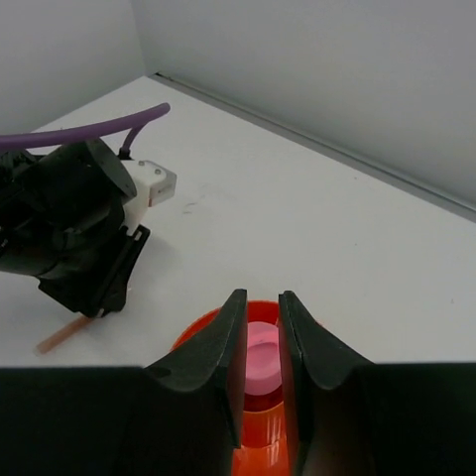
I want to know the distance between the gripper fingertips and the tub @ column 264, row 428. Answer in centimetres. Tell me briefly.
The tub @ column 264, row 428 lies roughly 18.3 centimeters from the fingertips.
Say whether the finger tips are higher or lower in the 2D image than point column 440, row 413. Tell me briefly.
The finger tips are higher in the 2D image.
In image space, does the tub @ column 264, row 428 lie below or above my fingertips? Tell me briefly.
The tub @ column 264, row 428 appears below the fingertips in the photo.
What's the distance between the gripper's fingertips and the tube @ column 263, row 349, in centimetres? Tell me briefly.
The gap from the gripper tips to the tube @ column 263, row 349 is around 11.0 centimeters.
